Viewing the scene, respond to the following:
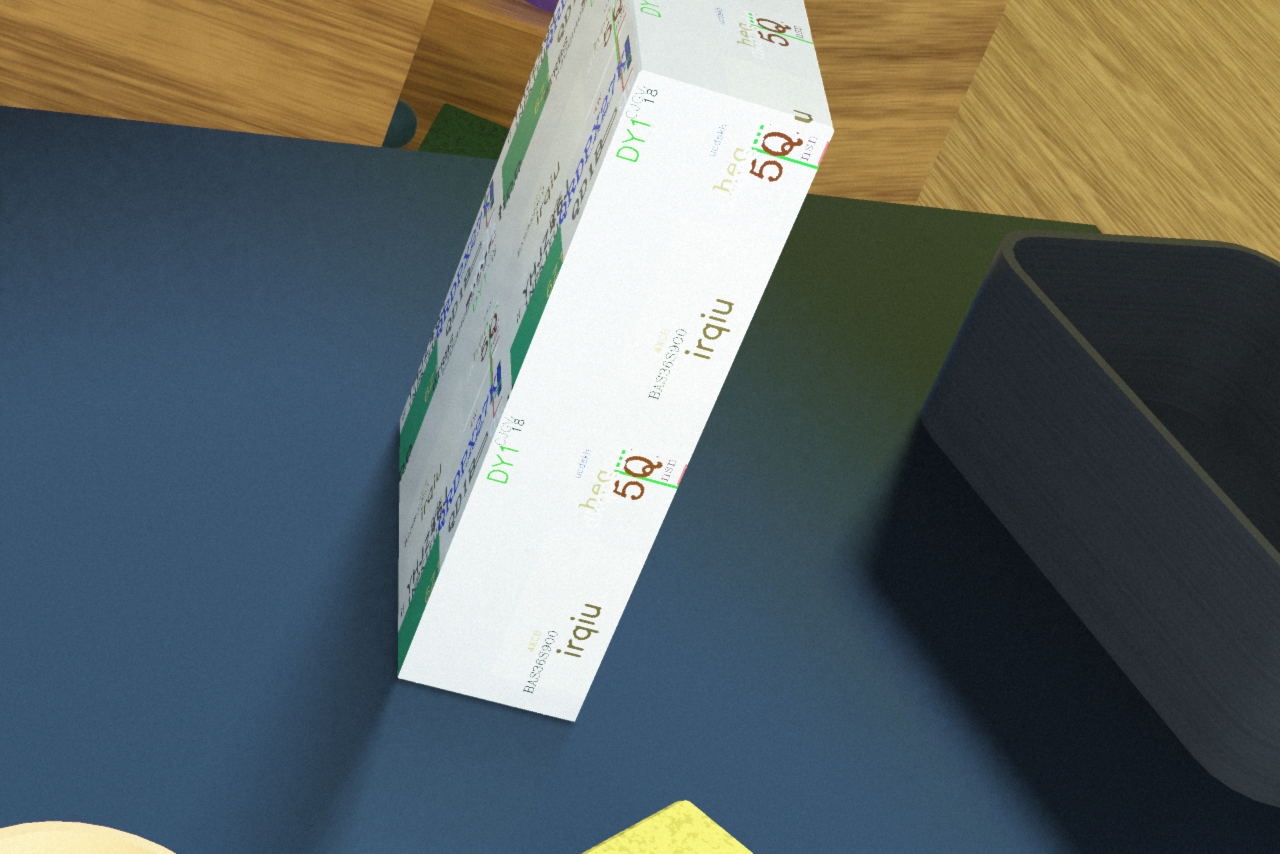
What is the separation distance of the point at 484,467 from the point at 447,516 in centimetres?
3.7

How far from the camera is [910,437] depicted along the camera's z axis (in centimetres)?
122.5

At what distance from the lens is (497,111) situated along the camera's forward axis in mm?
2659

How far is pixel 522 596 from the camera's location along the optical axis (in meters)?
0.969

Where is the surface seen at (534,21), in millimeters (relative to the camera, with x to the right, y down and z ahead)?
(-80, -307, 2415)

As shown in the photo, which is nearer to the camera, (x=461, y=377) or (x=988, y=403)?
(x=461, y=377)

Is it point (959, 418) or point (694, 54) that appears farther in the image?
point (959, 418)

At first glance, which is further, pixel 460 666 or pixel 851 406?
pixel 851 406

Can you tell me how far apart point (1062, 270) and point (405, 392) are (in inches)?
10.98

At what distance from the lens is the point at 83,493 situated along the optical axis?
1.006m

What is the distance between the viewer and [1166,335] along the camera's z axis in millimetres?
1295

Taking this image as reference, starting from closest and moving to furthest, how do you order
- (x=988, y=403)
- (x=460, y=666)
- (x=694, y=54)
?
1. (x=694, y=54)
2. (x=460, y=666)
3. (x=988, y=403)

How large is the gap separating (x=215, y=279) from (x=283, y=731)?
0.248 meters

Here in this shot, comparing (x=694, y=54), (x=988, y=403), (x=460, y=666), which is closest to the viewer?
(x=694, y=54)

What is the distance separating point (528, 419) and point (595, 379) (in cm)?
2.4

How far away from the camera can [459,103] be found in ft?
8.713

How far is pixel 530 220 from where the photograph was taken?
97.0cm

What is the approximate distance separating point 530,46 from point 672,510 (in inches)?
60.98

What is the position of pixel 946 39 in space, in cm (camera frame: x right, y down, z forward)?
(22.8, -28.8, 236.6)

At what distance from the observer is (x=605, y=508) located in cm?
95.3

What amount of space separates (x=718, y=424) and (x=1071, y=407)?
5.11 inches

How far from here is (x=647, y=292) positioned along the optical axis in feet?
2.995

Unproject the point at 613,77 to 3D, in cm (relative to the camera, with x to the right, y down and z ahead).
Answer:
(-0.8, -9.9, 90.6)
